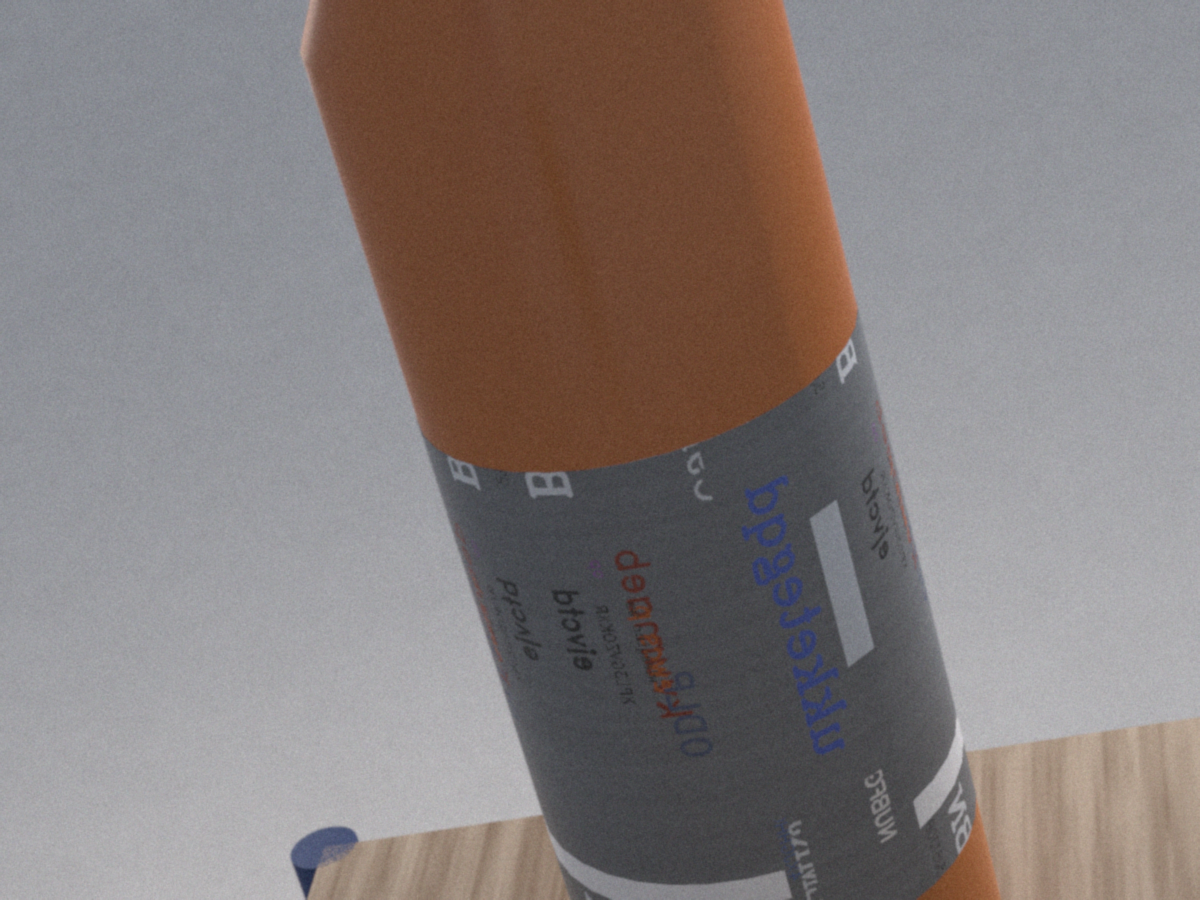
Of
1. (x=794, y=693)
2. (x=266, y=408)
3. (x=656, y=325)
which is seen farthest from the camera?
(x=266, y=408)

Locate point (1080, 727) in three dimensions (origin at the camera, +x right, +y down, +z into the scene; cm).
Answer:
(20.1, 11.6, 132.7)

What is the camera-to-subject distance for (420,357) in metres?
0.587

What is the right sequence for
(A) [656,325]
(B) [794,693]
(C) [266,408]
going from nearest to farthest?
(A) [656,325]
(B) [794,693]
(C) [266,408]

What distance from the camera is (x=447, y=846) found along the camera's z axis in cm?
76.7

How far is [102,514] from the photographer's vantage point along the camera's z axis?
5.736ft

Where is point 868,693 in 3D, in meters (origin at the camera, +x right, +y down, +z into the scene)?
(0.052, 0.047, 0.612)

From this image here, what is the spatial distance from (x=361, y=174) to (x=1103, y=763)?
0.254 metres

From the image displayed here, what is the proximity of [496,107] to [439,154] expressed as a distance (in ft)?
0.049

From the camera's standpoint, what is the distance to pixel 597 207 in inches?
21.79

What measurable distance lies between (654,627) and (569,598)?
1.7 cm

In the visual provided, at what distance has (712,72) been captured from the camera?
0.554 meters

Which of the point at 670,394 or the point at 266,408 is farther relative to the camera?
the point at 266,408

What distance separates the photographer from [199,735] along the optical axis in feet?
4.948

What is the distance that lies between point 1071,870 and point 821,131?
1.305m

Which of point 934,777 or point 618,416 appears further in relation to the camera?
point 934,777

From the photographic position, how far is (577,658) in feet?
1.976

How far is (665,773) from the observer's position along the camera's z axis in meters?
0.609

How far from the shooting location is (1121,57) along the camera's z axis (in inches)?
76.72

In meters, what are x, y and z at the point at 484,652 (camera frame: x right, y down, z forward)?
(-0.055, 0.096, 1.508)

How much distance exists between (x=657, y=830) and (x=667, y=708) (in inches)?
1.16

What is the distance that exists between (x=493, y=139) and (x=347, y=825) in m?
0.889
